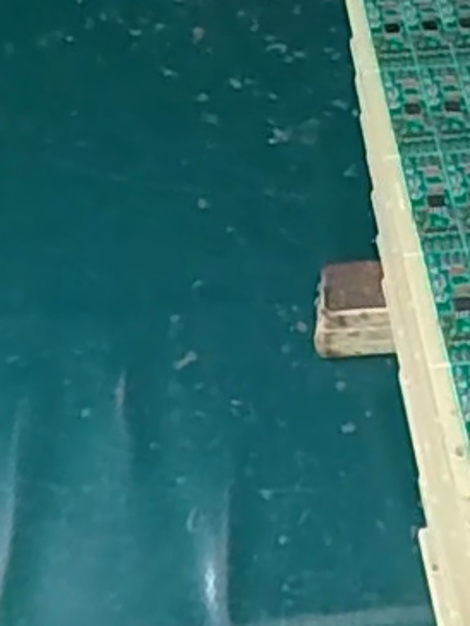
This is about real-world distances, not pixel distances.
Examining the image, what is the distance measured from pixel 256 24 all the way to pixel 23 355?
6.53 inches

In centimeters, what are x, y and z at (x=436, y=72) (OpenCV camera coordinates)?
(6.1, -7.3, 28.1)

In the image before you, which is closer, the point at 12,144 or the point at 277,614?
the point at 277,614

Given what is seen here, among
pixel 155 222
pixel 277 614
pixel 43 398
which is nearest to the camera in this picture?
pixel 277 614

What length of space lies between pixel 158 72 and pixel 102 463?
0.513 feet

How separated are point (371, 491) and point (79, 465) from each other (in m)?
0.082

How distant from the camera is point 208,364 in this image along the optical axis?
0.955 ft

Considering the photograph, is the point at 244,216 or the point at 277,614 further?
the point at 244,216

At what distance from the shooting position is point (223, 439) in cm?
27.8

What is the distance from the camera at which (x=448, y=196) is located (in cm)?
25.9

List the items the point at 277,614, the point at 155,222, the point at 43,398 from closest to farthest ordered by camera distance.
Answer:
the point at 277,614, the point at 43,398, the point at 155,222

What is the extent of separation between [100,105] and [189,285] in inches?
3.33

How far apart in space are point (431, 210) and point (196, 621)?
12.3 cm

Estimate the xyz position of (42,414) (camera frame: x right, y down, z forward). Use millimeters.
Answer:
(-55, 28, 282)

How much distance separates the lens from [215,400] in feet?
0.933

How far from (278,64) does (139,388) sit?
145mm

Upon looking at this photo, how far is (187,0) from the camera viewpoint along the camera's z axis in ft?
1.239

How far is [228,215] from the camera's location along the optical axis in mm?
321

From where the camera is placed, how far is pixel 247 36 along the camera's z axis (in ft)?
1.204

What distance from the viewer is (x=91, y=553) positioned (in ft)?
0.861

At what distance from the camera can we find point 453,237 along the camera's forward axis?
0.831 ft

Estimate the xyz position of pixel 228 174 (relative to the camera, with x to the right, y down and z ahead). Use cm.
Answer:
(-0.2, -4.9, 33.0)

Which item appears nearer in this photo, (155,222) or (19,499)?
(19,499)
